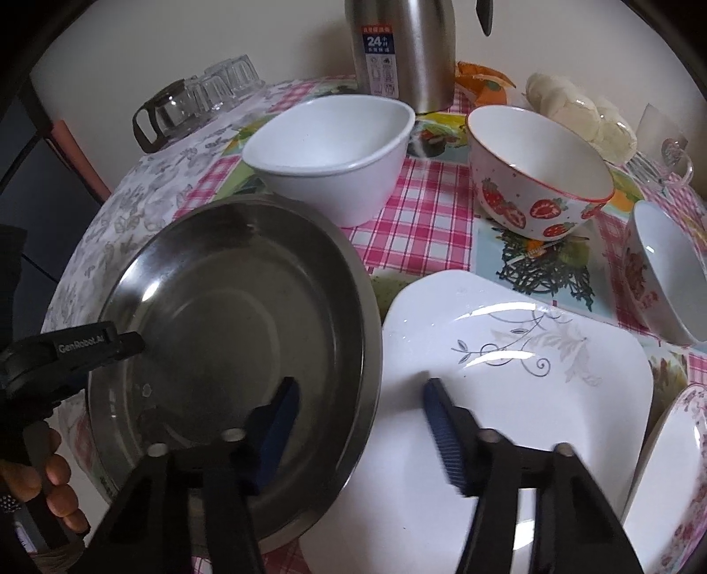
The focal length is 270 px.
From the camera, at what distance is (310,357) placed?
15.0cm

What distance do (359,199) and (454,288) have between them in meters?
0.081

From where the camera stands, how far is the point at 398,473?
11.1 centimetres

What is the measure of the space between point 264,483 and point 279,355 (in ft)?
0.299

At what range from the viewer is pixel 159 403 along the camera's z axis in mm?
150

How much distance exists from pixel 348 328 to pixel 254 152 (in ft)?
0.444

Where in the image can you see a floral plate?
[675,464]

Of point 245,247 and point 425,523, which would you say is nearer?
point 425,523

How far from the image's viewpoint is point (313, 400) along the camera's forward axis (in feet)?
0.456

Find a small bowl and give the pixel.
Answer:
(667, 273)

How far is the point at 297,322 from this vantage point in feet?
0.525

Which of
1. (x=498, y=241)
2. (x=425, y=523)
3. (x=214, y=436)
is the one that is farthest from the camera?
(x=498, y=241)

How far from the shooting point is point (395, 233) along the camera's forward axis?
18.0 centimetres

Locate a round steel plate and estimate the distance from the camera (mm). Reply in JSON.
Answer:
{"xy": [229, 317], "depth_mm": 169}

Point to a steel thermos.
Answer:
(403, 48)

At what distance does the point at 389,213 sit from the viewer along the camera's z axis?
189 millimetres

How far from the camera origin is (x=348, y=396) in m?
0.122

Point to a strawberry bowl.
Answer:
[539, 176]

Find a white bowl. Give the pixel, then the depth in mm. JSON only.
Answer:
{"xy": [331, 145], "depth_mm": 202}

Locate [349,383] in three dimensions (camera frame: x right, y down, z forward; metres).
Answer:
(-0.004, 0.034, 0.125)

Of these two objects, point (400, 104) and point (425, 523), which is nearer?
point (425, 523)

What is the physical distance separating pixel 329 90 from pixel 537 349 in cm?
43.4

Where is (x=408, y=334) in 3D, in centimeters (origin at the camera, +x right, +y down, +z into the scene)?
(2.3, 1.1, 12.4)
